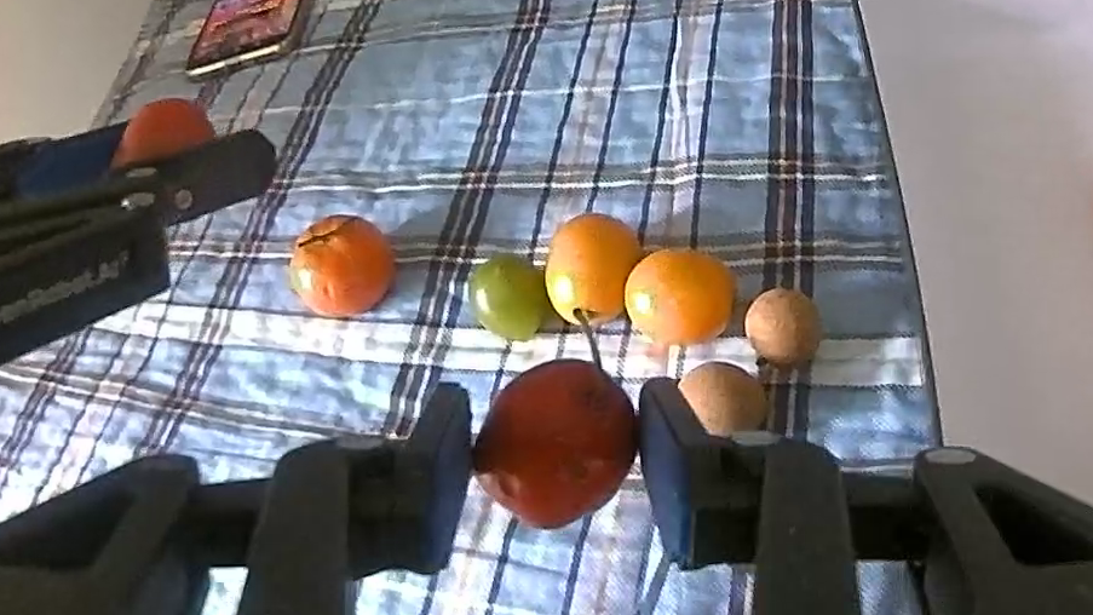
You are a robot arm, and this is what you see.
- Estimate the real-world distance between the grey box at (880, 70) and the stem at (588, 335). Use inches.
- Going straight from the grey box at (880, 70) to the stem at (588, 335) covers 5.9 in.
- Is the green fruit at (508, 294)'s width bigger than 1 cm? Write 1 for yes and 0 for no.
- 1
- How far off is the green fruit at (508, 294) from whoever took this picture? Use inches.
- Looking through the camera, the green fruit at (508, 294) is about 11.8 in away.
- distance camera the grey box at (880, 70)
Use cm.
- The camera sees the grey box at (880, 70) at a depth of 32.4 cm.
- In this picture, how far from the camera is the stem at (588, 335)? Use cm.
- The distance from the camera to the stem at (588, 335) is 29.2 cm.
